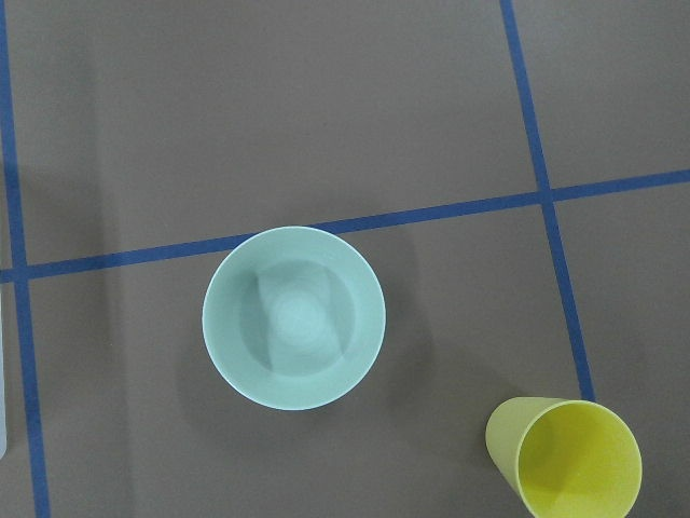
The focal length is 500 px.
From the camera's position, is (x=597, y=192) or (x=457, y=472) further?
(x=597, y=192)

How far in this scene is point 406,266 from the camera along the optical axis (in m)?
0.376

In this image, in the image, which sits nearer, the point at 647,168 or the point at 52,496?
the point at 52,496

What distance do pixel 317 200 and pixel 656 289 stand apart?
26.9cm

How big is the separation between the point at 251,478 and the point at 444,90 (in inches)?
12.73

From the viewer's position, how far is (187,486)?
349mm

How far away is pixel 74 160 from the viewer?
1.214ft

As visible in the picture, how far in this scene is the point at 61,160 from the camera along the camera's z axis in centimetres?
36.9

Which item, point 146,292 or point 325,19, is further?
point 325,19

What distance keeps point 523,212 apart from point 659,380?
16.2cm

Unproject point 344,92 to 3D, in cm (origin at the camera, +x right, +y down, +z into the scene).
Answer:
(-0.1, -13.1, 38.8)

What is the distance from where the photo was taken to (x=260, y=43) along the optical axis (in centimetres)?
38.8

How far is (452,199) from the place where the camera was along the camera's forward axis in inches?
15.11

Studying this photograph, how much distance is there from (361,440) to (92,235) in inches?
9.65

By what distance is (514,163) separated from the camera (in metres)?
0.390

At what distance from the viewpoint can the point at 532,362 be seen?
0.373m

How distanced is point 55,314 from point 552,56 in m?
0.426

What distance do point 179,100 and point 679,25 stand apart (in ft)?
1.346

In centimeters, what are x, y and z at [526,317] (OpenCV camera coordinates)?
(13.6, 4.2, 37.7)

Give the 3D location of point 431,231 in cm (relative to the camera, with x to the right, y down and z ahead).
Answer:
(6.5, -2.3, 38.0)

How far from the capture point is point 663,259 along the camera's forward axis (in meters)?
0.388
